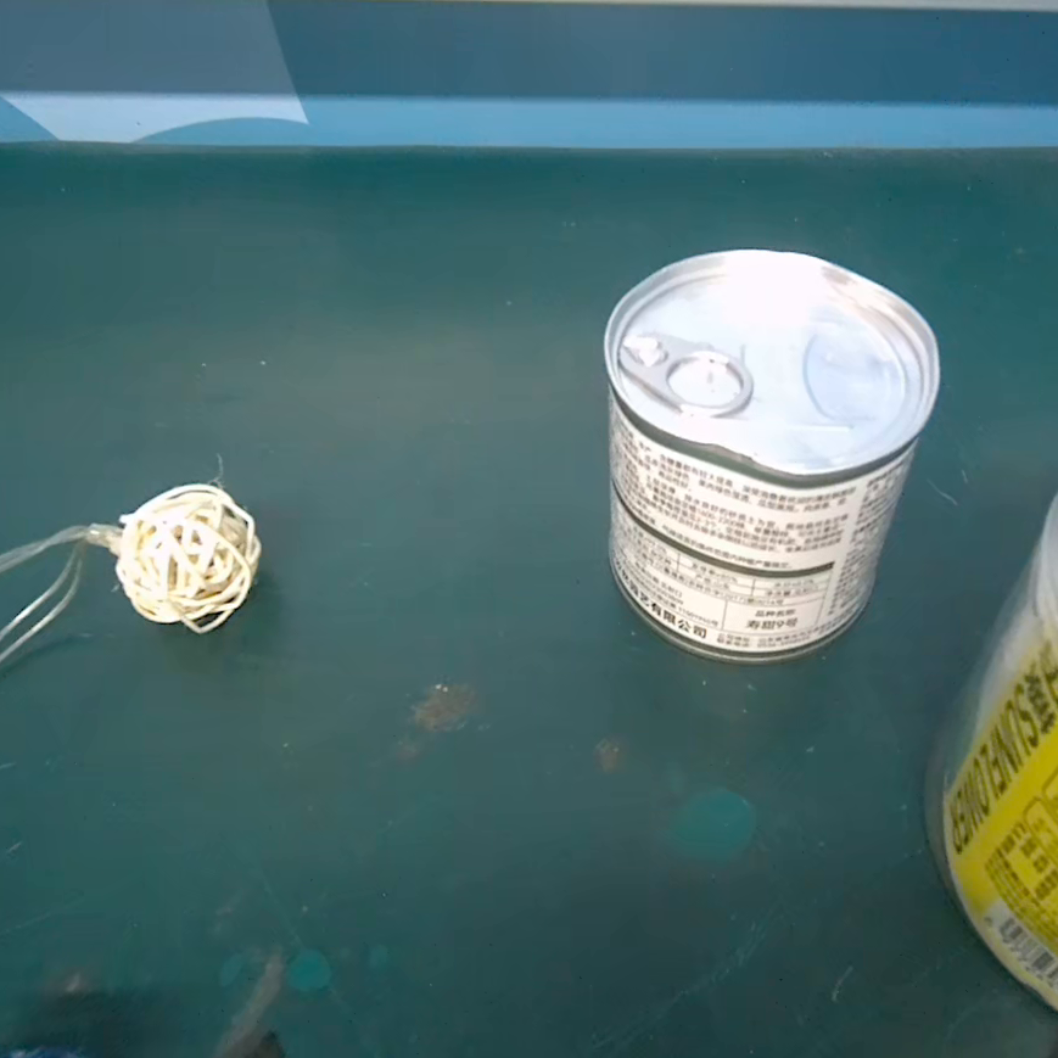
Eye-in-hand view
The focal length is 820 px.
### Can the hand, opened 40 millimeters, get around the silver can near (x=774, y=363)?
No.

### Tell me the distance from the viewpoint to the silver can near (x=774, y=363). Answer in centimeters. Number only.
19.1

